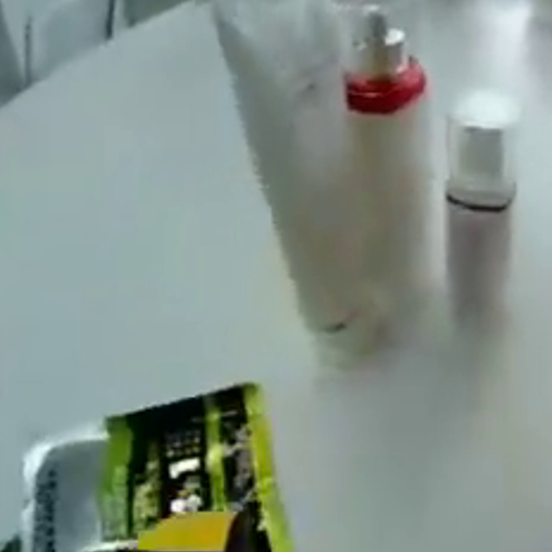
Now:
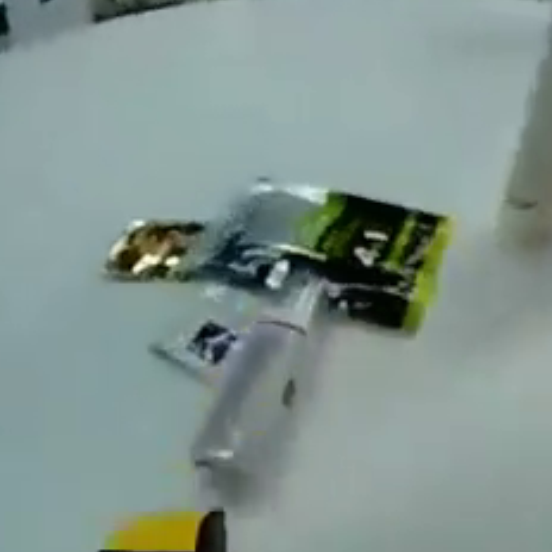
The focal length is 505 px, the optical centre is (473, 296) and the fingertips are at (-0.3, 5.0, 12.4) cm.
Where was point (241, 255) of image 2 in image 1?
out of view
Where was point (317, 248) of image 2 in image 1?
[132, 530]
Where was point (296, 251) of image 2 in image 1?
[113, 547]
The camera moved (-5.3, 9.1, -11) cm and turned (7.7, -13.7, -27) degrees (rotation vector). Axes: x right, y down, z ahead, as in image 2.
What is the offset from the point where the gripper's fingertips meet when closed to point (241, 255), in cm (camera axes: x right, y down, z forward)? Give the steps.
Same point in image 1: out of view, so can't triangulate
Estimated depth ~ 29.9 cm
Right of the camera ~ -14.9 cm
Down from the camera ~ -2.6 cm
From the fingertips = (right, down, depth) - fingertips = (-14.9, -2.6, 29.9) - (-0.3, 5.0, 12.4) = (-14.6, -7.6, 17.5) cm
Between the fingers? no
